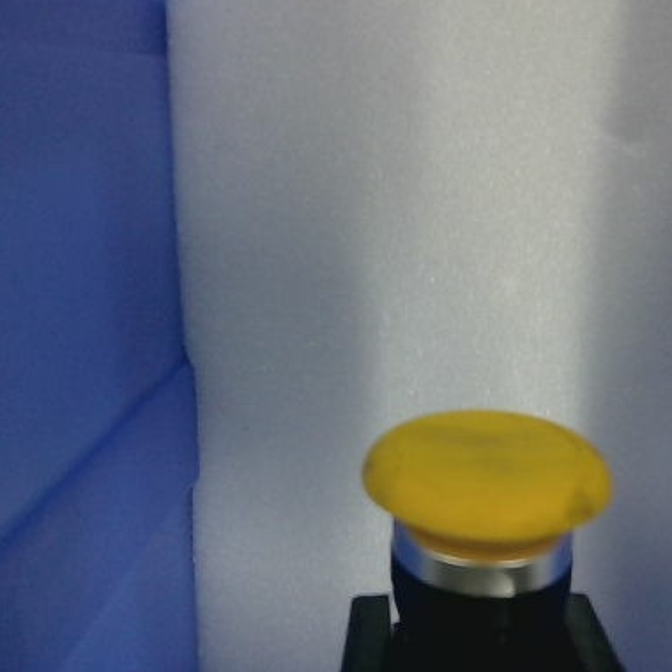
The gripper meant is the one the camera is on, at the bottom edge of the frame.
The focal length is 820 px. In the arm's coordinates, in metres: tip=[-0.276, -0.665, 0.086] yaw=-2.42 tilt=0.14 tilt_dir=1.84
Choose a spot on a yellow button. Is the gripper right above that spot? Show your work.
Yellow button: at (481, 481)
Where the gripper would land: (469, 644)
Error right in the image ≈ 0.003 m
Error up in the image ≈ 0.037 m
Image right, in the arm's axes = (cos(yaw), sin(yaw)) = (cos(-2.42), sin(-2.42)) = (-0.751, -0.661)
Image up, in the arm's axes = (-sin(yaw), cos(yaw)) = (0.661, -0.751)
Move = error right * image right + error up * image up = 0.003 * (-0.751, -0.661) + 0.037 * (0.661, -0.751) = (0.022, -0.030) m
Goal = tip + move = (-0.276, -0.665) + (0.022, -0.030) = (-0.254, -0.695) m
Distance to move = sqrt(0.022^2 + (-0.030)^2) = 0.037 m
Lined up (within 0.02 m)? 0.037 >= 0.02, so no
